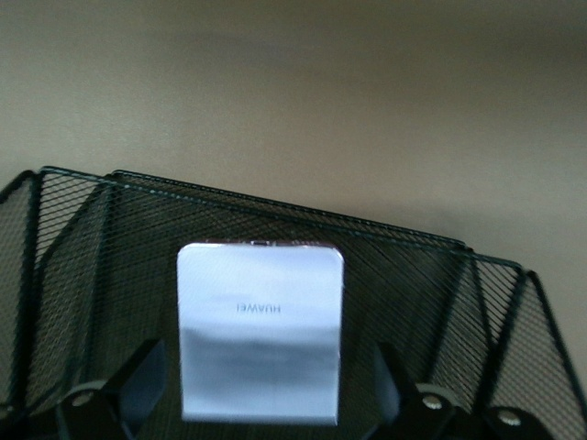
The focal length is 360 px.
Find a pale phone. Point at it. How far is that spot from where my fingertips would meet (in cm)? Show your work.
Where the fingertips would meet: at (272, 350), depth ≈ 16.4 cm
Pale phone: at (260, 335), depth ≈ 16.1 cm
Ahead = object depth - fingertip depth = 16.1 - 16.4 = -0.3 cm
Right of the fingertips ≈ -0.5 cm
Down from the fingertips ≈ -0.8 cm
Total distance = √(ahead² + right² + down²) = √((-0.3)² + (-0.5)² + (-0.8)²) = 1.0 cm
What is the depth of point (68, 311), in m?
0.22
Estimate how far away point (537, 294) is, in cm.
17.1
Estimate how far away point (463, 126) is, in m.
0.23
